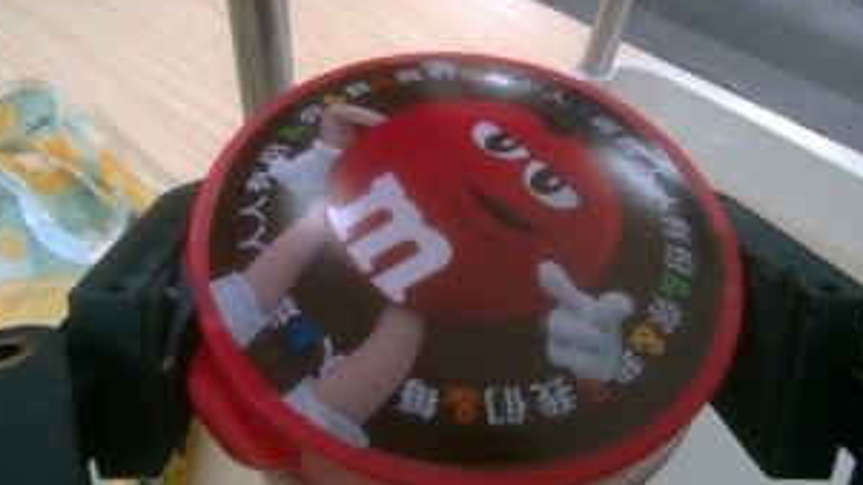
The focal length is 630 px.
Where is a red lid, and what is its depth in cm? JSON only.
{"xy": [463, 262], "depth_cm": 7.4}
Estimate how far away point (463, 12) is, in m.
0.432
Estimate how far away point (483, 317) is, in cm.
6.9
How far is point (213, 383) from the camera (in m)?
0.070
